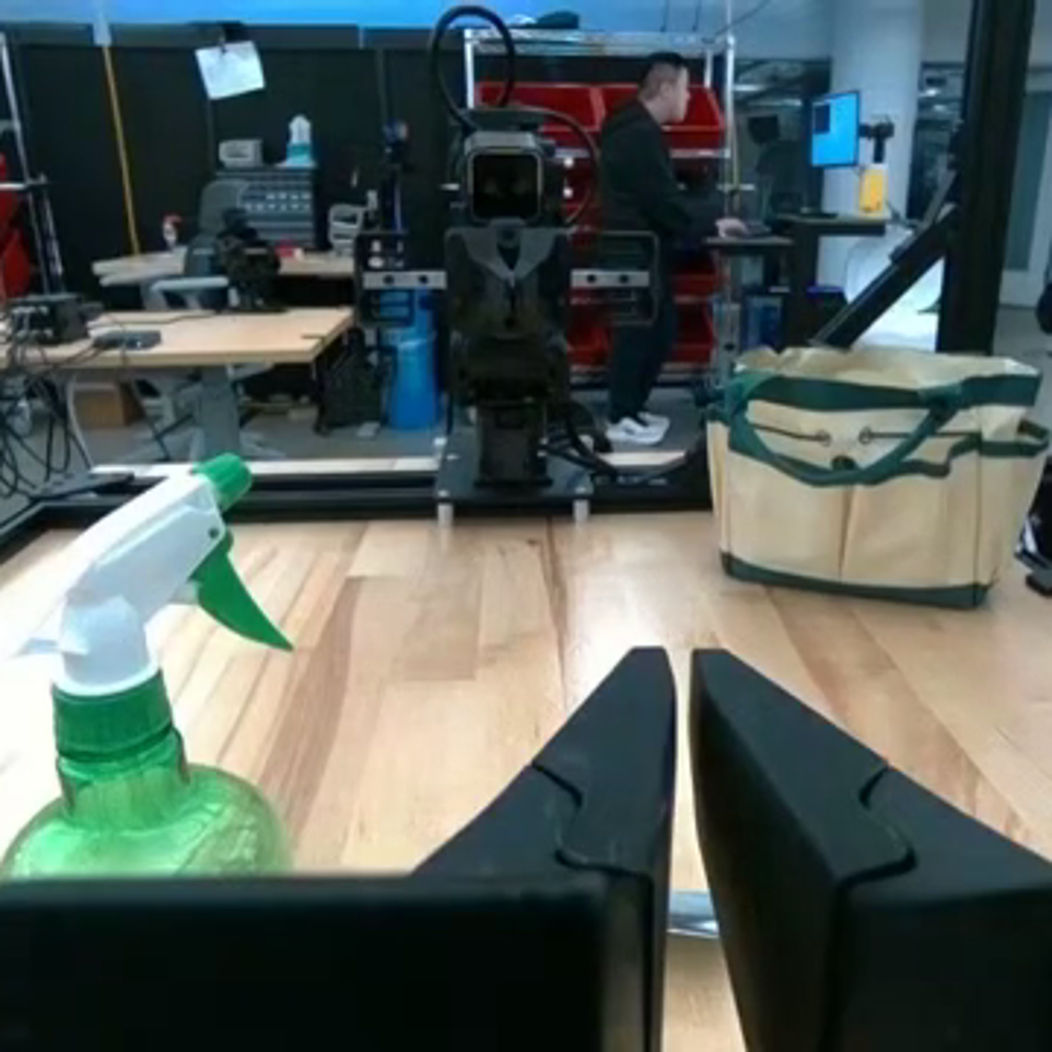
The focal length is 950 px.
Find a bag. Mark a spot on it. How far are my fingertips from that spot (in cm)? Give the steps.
Where the fingertips would meet: at (686, 700), depth: about 11.0 cm
Bag: at (878, 448), depth: about 55.2 cm
Forward = object depth - fingertip depth = 55.2 - 11.0 = 44.2 cm
Right of the fingertips: about 15.3 cm
Down from the fingertips: about -6.9 cm
Straight-line distance = sqrt(forward^2 + right^2 + down^2) = sqrt(44.2^2 + 15.3^2 + (-6.9)^2) = 47.3 cm
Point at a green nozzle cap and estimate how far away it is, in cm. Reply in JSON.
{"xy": [229, 477], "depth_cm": 29.6}
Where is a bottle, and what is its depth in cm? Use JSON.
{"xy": [153, 816], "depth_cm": 26.2}
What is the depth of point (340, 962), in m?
0.036
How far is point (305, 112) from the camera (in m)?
4.578
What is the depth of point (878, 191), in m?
3.906
